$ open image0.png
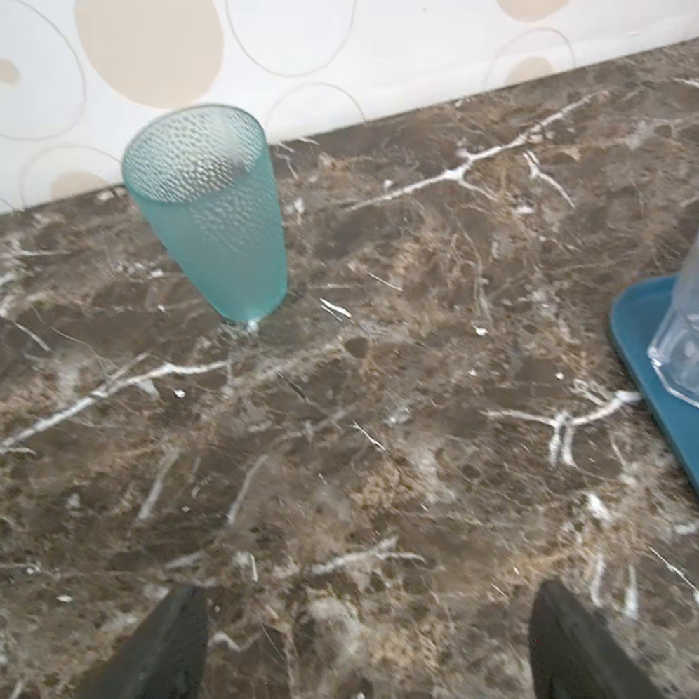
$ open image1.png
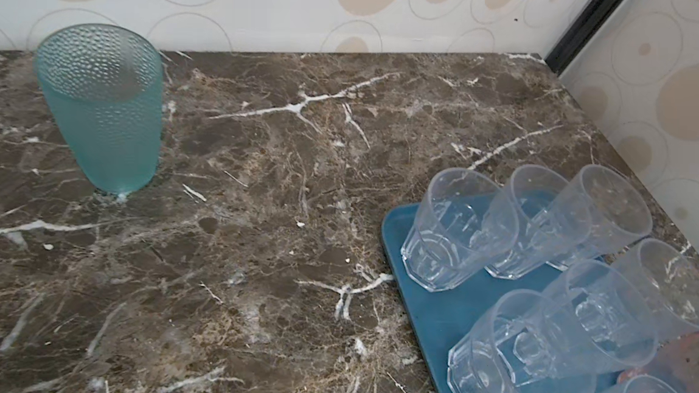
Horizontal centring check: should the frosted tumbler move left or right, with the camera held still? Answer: right
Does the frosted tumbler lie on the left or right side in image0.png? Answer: left
